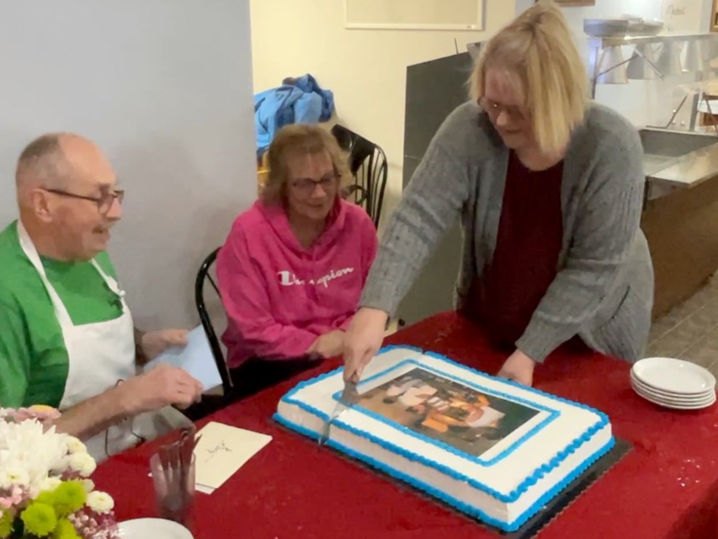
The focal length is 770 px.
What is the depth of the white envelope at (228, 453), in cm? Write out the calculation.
Opposite edges: (196, 489), (260, 432)
Actual span ≈ 13.4 cm
Span in pixels = √((260 - 196)² + (489 - 432)²) = 86 px
Distance = focal length × actual span / span in pixels = 770 × 13.4 / 86 = 120.0 cm
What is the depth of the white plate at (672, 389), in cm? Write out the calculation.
Opposite edges: (630, 384), (715, 384)
Actual span ≈ 14.5 cm
Span in pixels = 715 - 630 = 85 px
Distance = focal length × actual span / span in pixels = 770 × 14.5 / 85 = 131.4 cm
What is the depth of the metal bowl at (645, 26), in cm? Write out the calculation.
Opposite edges: (629, 26), (663, 27)
Actual span ≈ 14.8 cm
Span in pixels = √((663 - 629)² + (27 - 26)²) = 34 px
Distance = focal length × actual span / span in pixels = 770 × 14.8 / 34 = 335.2 cm
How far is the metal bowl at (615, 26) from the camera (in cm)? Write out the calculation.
Opposite edges: (583, 25), (641, 24)
Actual span ≈ 23.6 cm
Span in pixels = √((641 - 583)² + (25 - 24)²) = 58 px
Distance = focal length × actual span / span in pixels = 770 × 23.6 / 58 = 313.3 cm
